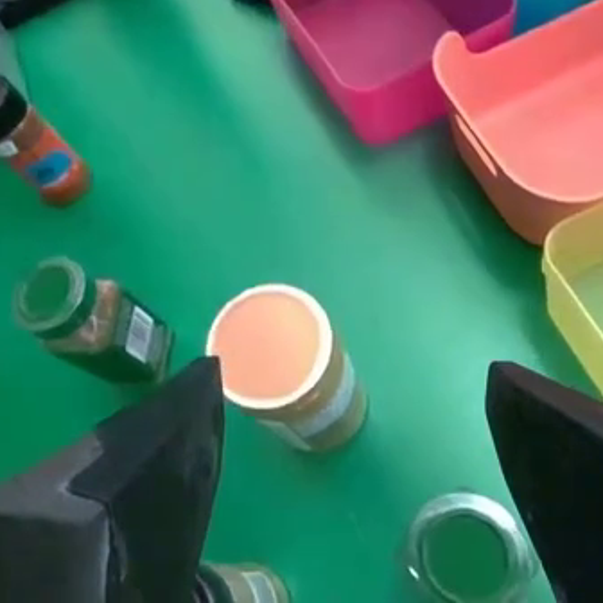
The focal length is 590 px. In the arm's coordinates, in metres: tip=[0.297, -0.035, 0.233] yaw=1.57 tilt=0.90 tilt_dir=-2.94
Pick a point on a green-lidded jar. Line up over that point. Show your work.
Green-lidded jar: pixel (96, 327)
Going straight down, the gripper lands at: (434, 531)
Offset right in the picture ≈ -0.164 m
Offset up in the picture ≈ 0.097 m
Picture right, in the arm's axes = (cos(yaw), sin(yaw)) = (cos(1.57), sin(1.57)) = (0.001, 1.000)
Picture up, in the arm's axes = (-sin(yaw), cos(yaw)) = (-1.000, 0.001)
Move = offset right × picture right + offset up × picture up = -0.164 × (0.001, 1.000) + 0.097 × (-1.000, 0.001) = (-0.097, -0.164) m
Target = tip + move = (0.297, -0.035) + (-0.097, -0.164) = (0.200, -0.199) m
Length of the move = √((-0.097)² + (-0.164)²) = 0.191 m
Lined up already (within 0.02 m)? 0.191 ≥ 0.02, so no
